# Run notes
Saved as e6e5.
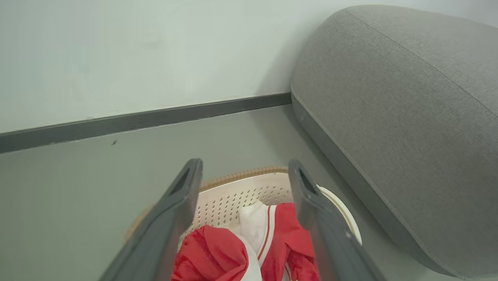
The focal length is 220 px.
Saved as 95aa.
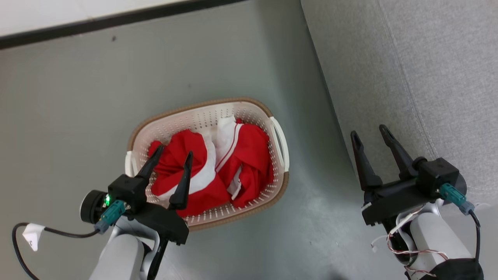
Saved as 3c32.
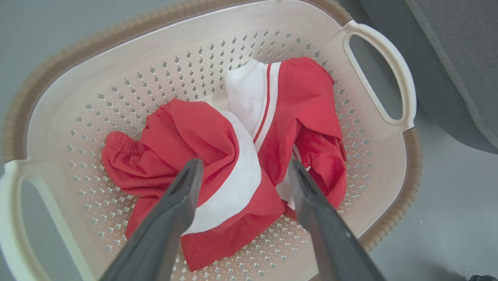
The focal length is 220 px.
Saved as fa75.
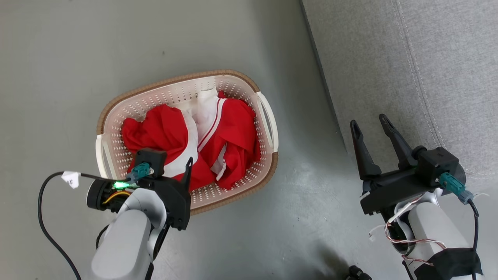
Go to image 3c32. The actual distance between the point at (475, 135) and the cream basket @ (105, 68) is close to 0.44m.
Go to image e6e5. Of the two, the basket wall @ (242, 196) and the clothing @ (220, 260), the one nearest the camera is the clothing.
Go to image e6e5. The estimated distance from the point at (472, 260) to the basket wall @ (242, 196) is 0.37m.
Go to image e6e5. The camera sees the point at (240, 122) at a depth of 0.63m.
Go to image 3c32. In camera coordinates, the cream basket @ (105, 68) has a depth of 0.19m.
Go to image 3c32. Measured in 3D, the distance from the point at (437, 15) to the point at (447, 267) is 0.36m.
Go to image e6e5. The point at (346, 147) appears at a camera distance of 0.47m.
